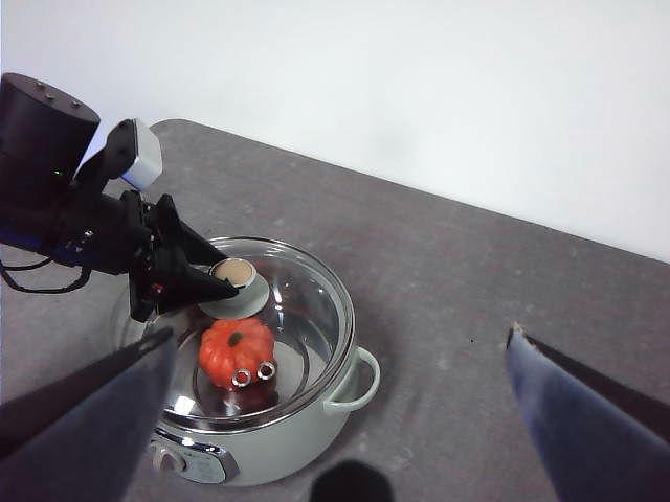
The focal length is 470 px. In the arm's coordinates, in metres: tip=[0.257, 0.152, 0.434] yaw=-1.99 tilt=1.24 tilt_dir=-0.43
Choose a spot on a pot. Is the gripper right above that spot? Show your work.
Pot: pixel (284, 450)
Spot straight below the gripper: below the image
Error right in the image ≈ -0.038 m
Error up in the image ≈ 0.131 m
Image right, in the arm's axes = (cos(yaw), sin(yaw)) = (cos(-1.99), sin(-1.99)) = (-0.407, -0.913)
Image up, in the arm's axes = (-sin(yaw), cos(yaw)) = (0.913, -0.407)
Move = error right × image right + error up × image up = -0.038 × (-0.407, -0.913) + 0.131 × (0.913, -0.407) = (0.135, -0.019) m
Target = tip + move = (0.257, 0.152) + (0.135, -0.019) = (0.392, 0.133) m
Length of the move = √(0.135² + (-0.019)²) = 0.136 m
Lined up (within 0.02 m)? 0.136 ≥ 0.02, so no
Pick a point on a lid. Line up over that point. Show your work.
Lid: pixel (309, 302)
Spot straight below the gripper: below the image
Error right in the image ≈ -0.026 m
Error up in the image ≈ 0.310 m
Image right, in the arm's axes = (cos(yaw), sin(yaw)) = (cos(-1.99), sin(-1.99)) = (-0.407, -0.913)
Image up, in the arm's axes = (-sin(yaw), cos(yaw)) = (0.913, -0.407)
Move = error right × image right + error up × image up = -0.026 × (-0.407, -0.913) + 0.310 × (0.913, -0.407) = (0.294, -0.102) m
Target = tip + move = (0.257, 0.152) + (0.294, -0.102) = (0.551, 0.050) m
Length of the move = √(0.294² + (-0.102)²) = 0.311 m
Lined up to begin with (within 0.02 m)? 0.311 ≥ 0.02, so no
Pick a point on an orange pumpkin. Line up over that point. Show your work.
Orange pumpkin: pixel (237, 349)
Spot straight below the gripper: below the image
Error right in the image ≈ -0.096 m
Error up in the image ≈ 0.225 m
Image right, in the arm's axes = (cos(yaw), sin(yaw)) = (cos(-1.99), sin(-1.99)) = (-0.407, -0.913)
Image up, in the arm's axes = (-sin(yaw), cos(yaw)) = (0.913, -0.407)
Move = error right × image right + error up × image up = -0.096 × (-0.407, -0.913) + 0.225 × (0.913, -0.407) = (0.244, -0.004) m
Target = tip + move = (0.257, 0.152) + (0.244, -0.004) = (0.501, 0.148) m
Length of the move = √(0.244² + (-0.004)²) = 0.244 m
Lined up to begin with (within 0.02 m)? 0.244 ≥ 0.02, so no
